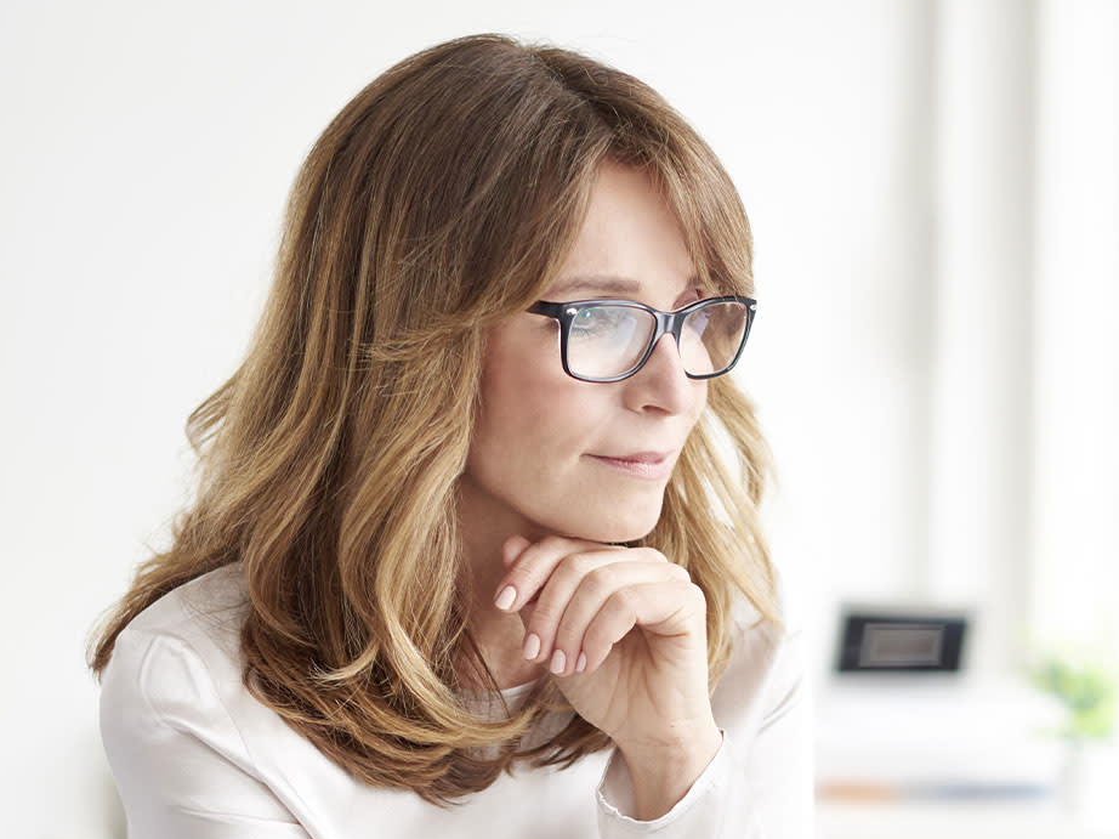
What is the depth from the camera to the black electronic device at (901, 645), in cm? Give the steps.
Edge pixels: (839, 640), (965, 646)
Real span parallel to the image plane ≈ 18.8 cm
Apparent span = √((965 − 839)² + (646 − 640)²) = 126 px
Focal length ≈ 1890 px
Distance = focal length × real span / apparent span = 1890 × 18.8 / 126 = 282.0 cm
